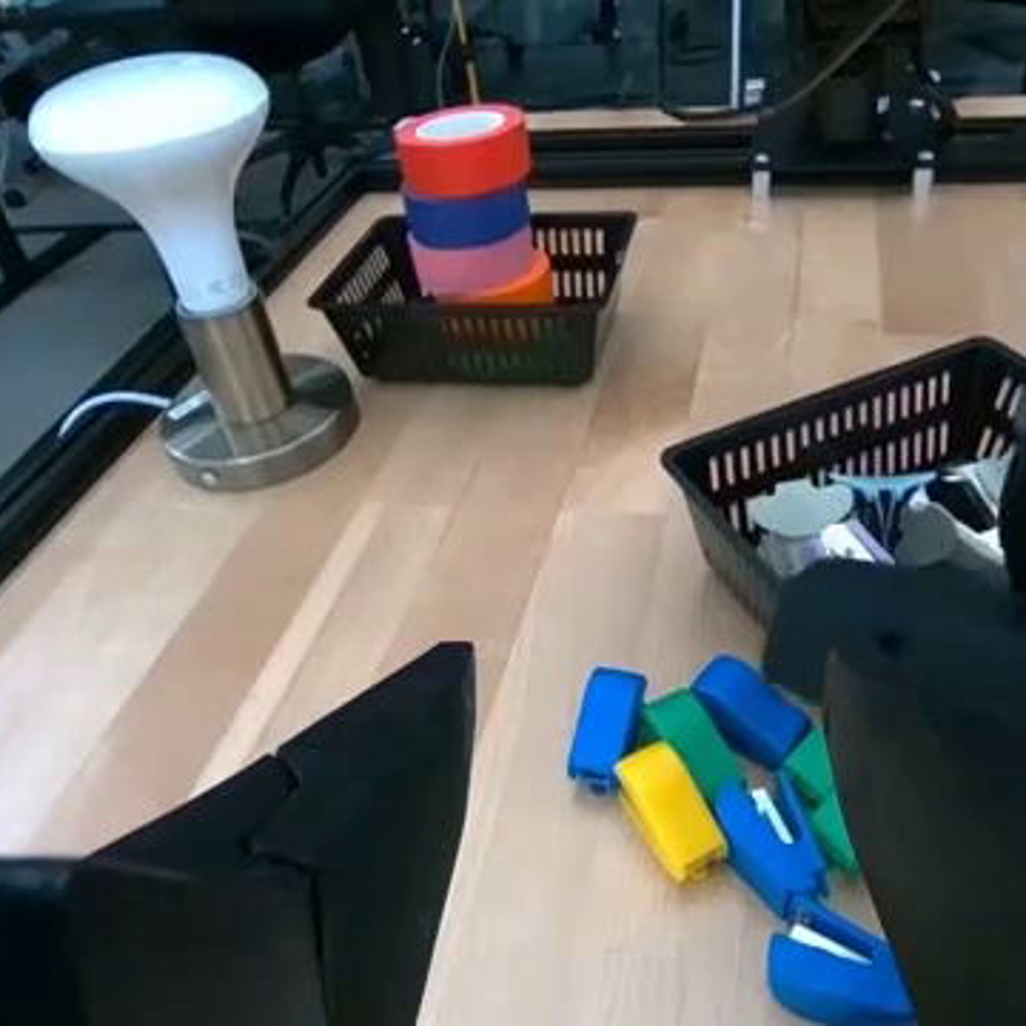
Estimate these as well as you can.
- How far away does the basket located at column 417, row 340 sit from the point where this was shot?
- Approximately 477 mm
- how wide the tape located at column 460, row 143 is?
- Approximately 60 mm
